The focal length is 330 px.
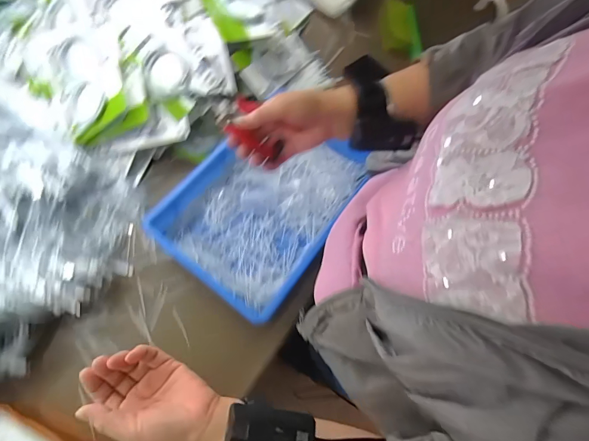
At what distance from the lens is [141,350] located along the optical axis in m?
0.298

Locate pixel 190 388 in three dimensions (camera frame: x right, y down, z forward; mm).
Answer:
(-97, 154, 295)

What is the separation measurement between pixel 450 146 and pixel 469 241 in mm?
75

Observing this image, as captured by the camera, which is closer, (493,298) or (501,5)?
(493,298)

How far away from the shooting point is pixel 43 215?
17.01 inches

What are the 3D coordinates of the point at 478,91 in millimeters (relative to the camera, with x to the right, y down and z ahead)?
(128, -91, 250)

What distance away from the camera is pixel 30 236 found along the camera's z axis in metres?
0.424

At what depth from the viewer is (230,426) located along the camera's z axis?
9.41 inches

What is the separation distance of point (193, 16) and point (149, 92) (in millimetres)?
208

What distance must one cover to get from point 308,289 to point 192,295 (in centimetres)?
19.3

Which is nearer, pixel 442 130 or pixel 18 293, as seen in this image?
pixel 442 130

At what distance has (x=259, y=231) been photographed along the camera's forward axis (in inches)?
22.54

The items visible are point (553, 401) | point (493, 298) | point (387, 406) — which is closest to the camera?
point (553, 401)

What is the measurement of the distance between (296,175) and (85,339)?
17.14 inches

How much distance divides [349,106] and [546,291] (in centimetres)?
27.1

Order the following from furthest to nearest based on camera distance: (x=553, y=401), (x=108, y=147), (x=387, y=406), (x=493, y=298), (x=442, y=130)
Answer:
(x=108, y=147) > (x=387, y=406) > (x=442, y=130) > (x=493, y=298) > (x=553, y=401)

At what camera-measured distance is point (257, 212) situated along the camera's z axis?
1.908 feet

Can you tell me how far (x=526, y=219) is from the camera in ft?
0.653

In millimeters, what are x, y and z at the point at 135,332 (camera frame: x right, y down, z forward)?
(-254, 178, 500)

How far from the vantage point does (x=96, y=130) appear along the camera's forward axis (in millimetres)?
509

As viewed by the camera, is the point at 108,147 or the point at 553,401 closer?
the point at 553,401

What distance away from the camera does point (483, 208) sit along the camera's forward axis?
0.708 feet

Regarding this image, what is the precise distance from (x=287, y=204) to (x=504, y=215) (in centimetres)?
40.8
